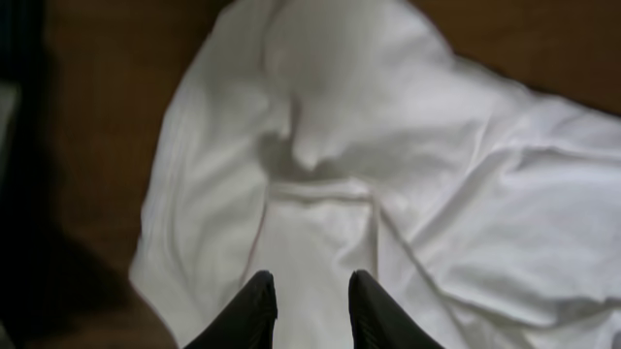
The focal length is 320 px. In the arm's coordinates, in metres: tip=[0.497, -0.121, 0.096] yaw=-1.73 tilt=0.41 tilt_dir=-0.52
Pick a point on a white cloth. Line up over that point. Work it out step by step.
White cloth: at (320, 223)
Going straight down, the gripper lands at: (286, 218)
Gap right in the image ~ 0.021 m
Gap up in the image ~ -0.003 m
Image right, in the arm's axes = (cos(yaw), sin(yaw)) = (cos(-1.73), sin(-1.73)) = (-0.159, -0.987)
Image up, in the arm's axes = (-sin(yaw), cos(yaw)) = (0.987, -0.159)
Move = gap right * image right + gap up * image up = 0.021 * (-0.159, -0.987) + (-0.003) * (0.987, -0.159) = (-0.006, -0.020) m
New position = tip + move = (0.497, -0.121) + (-0.006, -0.020) = (0.491, -0.141) m
Distance to move = sqrt((-0.006)**2 + (-0.020)**2) = 0.021 m
Lined up already (within 0.02 m)? 0.021 >= 0.02, so no
